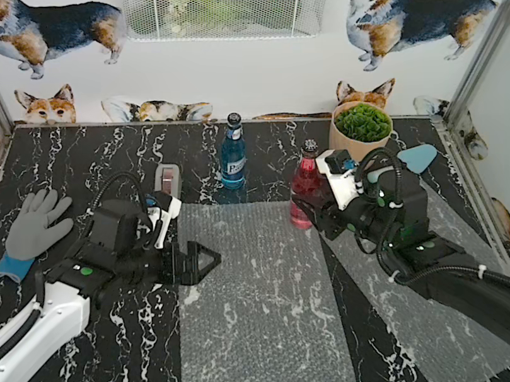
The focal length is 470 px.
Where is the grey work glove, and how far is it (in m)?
(39, 224), 1.031 m
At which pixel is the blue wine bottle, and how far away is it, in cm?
(234, 148), 100.8 cm
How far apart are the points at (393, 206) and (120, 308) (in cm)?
55.6
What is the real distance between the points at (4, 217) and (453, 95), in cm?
115.2
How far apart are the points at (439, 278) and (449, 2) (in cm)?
70.1
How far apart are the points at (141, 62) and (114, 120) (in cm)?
19.6
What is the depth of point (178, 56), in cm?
114.7
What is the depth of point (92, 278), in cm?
60.9
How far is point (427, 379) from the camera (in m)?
0.826
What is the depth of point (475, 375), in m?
0.825
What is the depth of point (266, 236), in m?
1.015
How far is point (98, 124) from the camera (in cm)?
126.4
